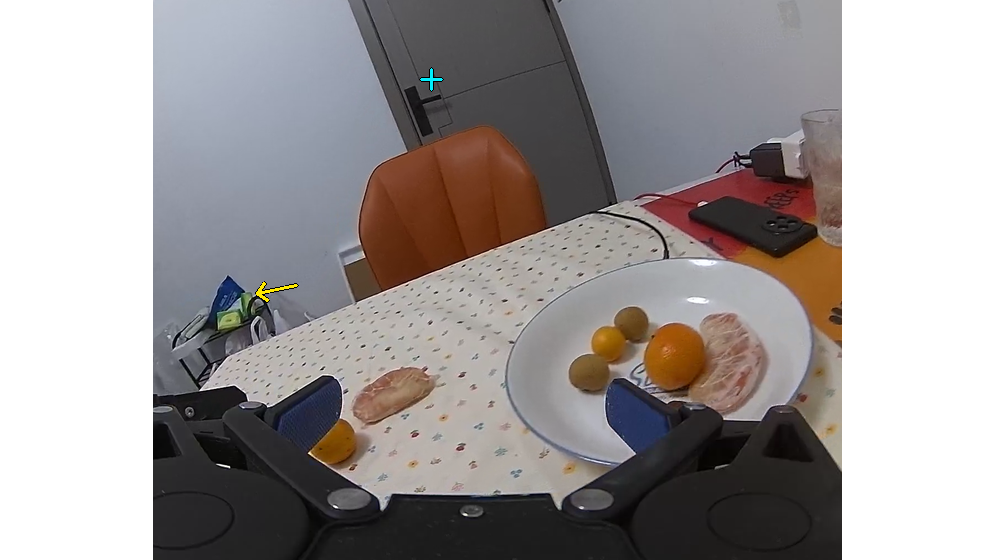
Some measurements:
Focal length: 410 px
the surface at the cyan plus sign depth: 1.69 meters
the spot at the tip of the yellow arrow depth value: 1.91 meters
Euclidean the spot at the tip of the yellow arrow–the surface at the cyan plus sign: 1.39 meters
